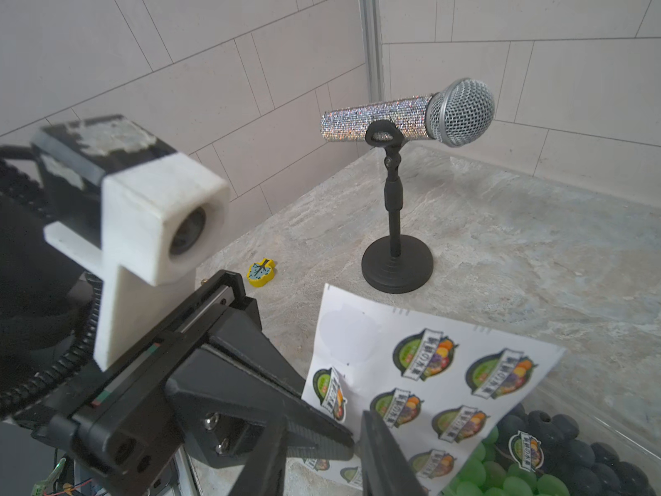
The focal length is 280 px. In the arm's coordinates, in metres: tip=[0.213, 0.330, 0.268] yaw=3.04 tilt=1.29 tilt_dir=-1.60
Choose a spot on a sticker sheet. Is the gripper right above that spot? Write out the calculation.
Sticker sheet: at (367, 337)
Where the gripper would land: (340, 450)
Gap right in the image ≈ 0.019 m
Gap up in the image ≈ 0.020 m
Image right, in the arm's axes = (cos(yaw), sin(yaw)) = (cos(3.04), sin(3.04)) = (-0.995, 0.101)
Image up, in the arm's axes = (-sin(yaw), cos(yaw)) = (-0.101, -0.995)
Move = gap right × image right + gap up × image up = 0.019 × (-0.995, 0.101) + 0.020 × (-0.101, -0.995) = (-0.021, -0.018) m
Goal = tip + move = (0.213, 0.330) + (-0.021, -0.018) = (0.192, 0.312) m
Length of the move = √((-0.021)² + (-0.018)²) = 0.028 m
Lined up (within 0.02 m)? 0.028 ≥ 0.02, so no
